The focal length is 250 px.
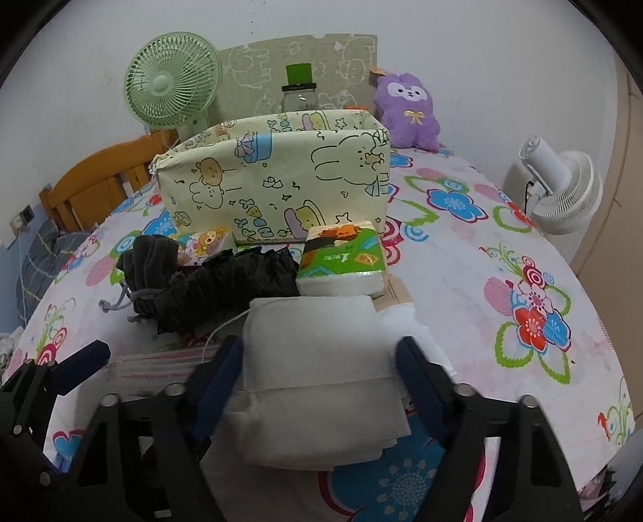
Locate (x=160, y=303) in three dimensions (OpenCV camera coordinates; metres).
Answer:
(-0.095, 0.017, 0.127)

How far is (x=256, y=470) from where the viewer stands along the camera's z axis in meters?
0.090

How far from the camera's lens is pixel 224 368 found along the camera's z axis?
8.7 cm

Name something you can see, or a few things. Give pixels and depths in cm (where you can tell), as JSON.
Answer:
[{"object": "white fan", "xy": [562, 189]}, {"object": "yellow cartoon-print fabric box", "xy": [277, 189], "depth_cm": 17.6}, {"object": "black crumpled bag", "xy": [232, 285], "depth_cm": 14.5}, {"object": "green tissue pack", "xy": [341, 261], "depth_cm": 14.8}, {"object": "purple plush", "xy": [410, 109], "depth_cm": 40.0}, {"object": "white folded cloth bag", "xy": [318, 377], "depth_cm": 9.6}]

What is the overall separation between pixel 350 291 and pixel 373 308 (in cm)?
2.0

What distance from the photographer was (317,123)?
10.24 inches

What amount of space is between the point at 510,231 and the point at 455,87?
508 mm

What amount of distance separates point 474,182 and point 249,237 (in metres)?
0.344

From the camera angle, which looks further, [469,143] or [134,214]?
[469,143]

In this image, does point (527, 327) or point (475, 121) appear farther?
point (475, 121)

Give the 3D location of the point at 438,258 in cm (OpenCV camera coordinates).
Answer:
(9.9, -1.4, 19.1)

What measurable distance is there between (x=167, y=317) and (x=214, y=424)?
7.9 cm

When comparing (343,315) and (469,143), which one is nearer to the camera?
(343,315)

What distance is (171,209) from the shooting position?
7.38 inches

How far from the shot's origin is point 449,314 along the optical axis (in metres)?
0.151

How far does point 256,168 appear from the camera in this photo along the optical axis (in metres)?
0.164

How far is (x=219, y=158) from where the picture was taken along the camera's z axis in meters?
0.157

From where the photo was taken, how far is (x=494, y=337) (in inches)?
5.20
